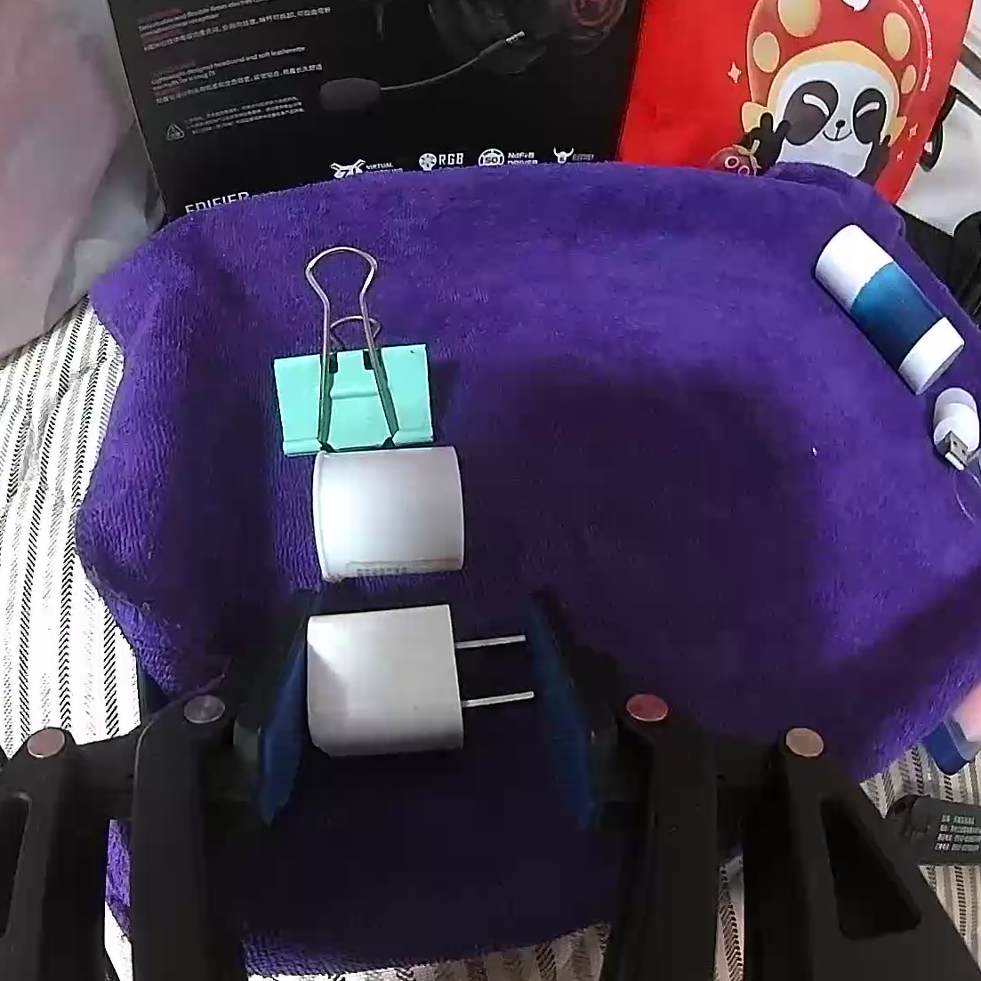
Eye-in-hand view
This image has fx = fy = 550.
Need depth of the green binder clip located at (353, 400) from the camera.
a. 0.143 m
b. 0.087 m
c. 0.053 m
a. 0.143 m
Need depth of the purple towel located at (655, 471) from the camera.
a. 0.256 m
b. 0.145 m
b. 0.145 m
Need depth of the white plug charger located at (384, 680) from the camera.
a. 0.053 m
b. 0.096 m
b. 0.096 m
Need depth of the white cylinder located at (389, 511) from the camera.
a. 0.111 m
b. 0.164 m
a. 0.111 m
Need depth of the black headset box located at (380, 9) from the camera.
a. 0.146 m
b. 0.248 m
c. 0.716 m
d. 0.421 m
a. 0.146 m
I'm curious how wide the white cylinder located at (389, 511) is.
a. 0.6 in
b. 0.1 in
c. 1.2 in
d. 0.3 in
c. 1.2 in
